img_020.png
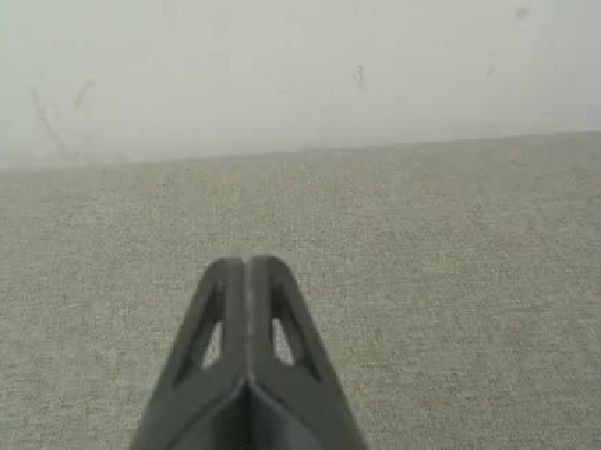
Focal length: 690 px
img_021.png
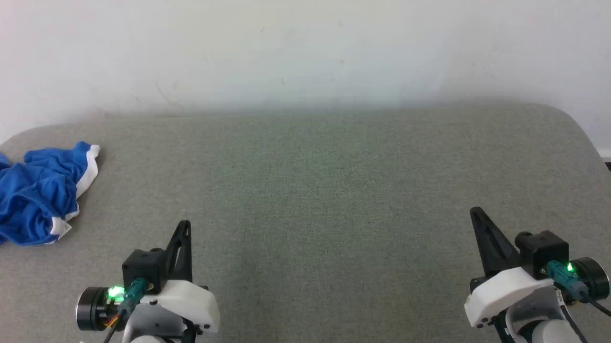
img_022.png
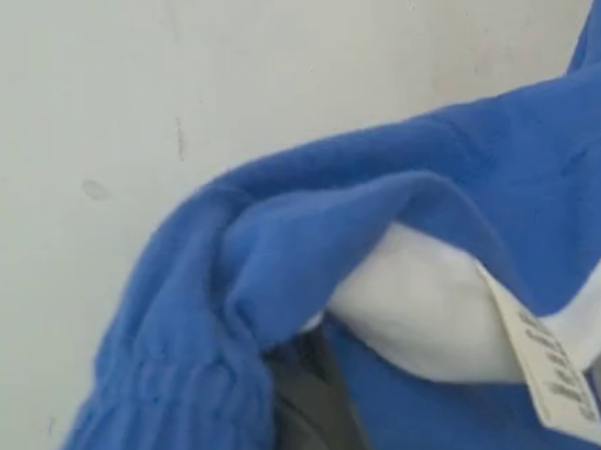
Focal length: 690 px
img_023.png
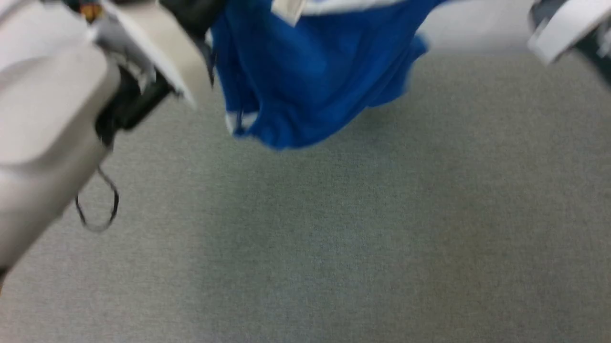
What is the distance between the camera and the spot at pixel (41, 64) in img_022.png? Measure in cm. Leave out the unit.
35.0

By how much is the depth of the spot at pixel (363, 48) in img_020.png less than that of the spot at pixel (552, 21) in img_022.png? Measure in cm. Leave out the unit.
11.4

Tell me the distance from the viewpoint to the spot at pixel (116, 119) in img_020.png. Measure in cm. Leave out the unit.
56.8

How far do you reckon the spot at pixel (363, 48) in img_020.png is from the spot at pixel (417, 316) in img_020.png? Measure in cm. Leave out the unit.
30.3

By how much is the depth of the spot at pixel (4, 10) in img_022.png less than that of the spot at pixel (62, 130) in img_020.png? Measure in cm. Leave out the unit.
23.9

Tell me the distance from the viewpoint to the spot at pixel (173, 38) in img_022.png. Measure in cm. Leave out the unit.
40.0

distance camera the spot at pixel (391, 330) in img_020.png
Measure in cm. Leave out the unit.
30.0

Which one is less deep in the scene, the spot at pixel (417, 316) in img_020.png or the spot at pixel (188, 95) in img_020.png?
spot at pixel (417, 316) in img_020.png

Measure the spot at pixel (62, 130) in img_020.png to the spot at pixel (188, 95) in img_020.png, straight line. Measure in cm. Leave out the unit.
11.3

